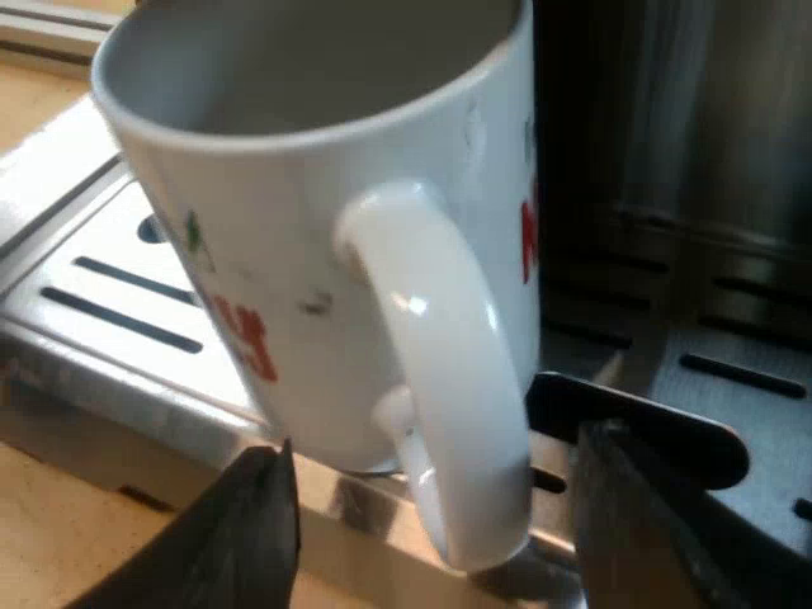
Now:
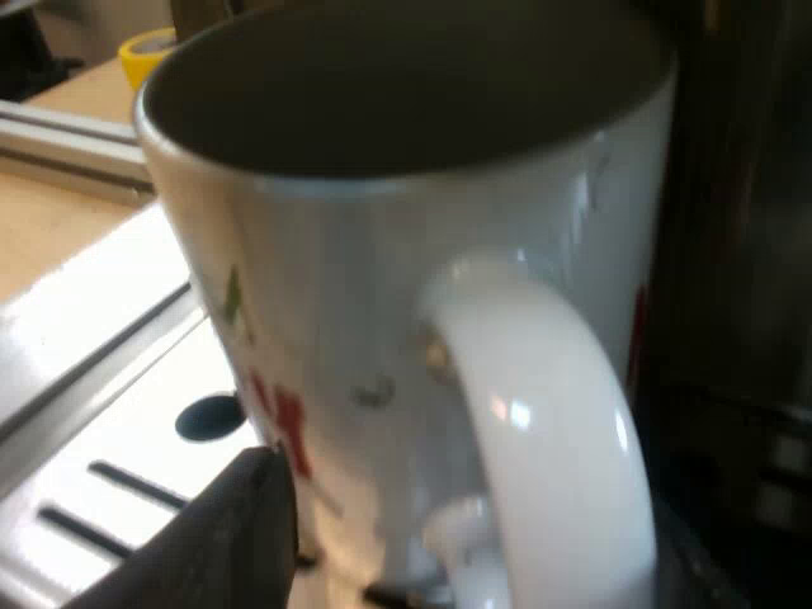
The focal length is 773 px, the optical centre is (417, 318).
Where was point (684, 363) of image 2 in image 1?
hidden
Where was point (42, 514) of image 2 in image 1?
[43, 294]
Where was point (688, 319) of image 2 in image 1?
hidden
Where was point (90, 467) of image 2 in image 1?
[75, 262]
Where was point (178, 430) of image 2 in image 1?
[139, 237]
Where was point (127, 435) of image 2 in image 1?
[99, 242]
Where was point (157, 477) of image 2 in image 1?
[122, 268]
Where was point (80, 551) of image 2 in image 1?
[69, 315]
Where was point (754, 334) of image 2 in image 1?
[549, 144]
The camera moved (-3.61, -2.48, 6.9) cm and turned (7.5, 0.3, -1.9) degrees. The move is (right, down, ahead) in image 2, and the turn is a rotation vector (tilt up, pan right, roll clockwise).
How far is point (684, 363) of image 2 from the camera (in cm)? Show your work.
Match in image 1: hidden, so can't triangulate
Estimated depth: about 19.3 cm
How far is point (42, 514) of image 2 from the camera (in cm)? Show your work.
Match in image 1: (43, 294)
Lens distortion: small
Corrected for the turn = (43, 294) rotated by (-7.5, -0.3, 1.9) degrees = (36, 383)
Disparity in y = 383 - 514 = -131 px
Pixels from centre = 383 - 318 = 65 px
Depth = (focal length * move down - pixels from centre * move ahead) / disparity = (773 * (-2.48) - 65 * 6.9) / (-131) = (-1917.04 - 448.5) / (-131) = -2365.54 / (-131) = 18.1 cm
